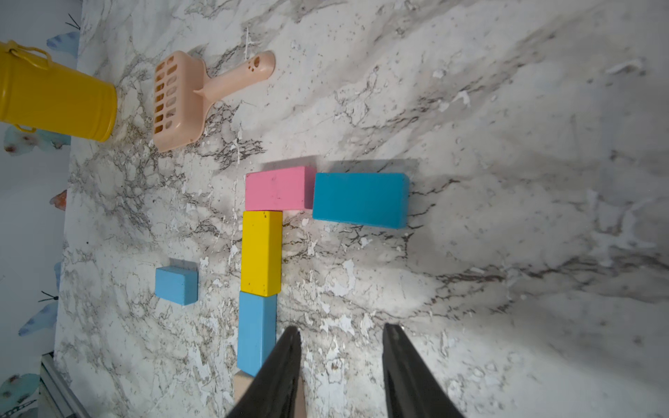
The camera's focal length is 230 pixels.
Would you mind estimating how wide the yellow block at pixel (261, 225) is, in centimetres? 3.2 centimetres
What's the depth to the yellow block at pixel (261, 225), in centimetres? 18.1 centimetres
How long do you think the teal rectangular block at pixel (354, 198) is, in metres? 0.059 metres
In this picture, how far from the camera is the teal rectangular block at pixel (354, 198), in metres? 0.142 metres
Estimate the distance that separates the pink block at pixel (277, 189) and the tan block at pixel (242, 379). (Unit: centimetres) 14.2 centimetres
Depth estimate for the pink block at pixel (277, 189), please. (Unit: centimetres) 17.4 centimetres
